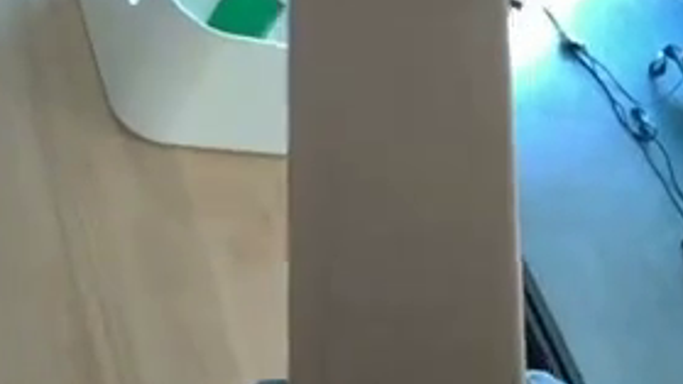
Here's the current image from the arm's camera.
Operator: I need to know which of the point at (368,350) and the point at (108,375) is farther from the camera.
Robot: The point at (108,375).
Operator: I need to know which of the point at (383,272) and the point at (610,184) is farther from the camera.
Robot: The point at (610,184).
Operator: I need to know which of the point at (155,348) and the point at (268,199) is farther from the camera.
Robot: The point at (268,199).
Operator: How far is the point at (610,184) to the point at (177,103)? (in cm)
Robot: Approx. 256.9 cm.
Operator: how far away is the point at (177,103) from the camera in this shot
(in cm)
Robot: Approx. 38.4 cm.
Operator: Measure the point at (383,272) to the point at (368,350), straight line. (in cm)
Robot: Approx. 1.0 cm.
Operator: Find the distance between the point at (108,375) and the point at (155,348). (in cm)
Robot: Approx. 2.6 cm.
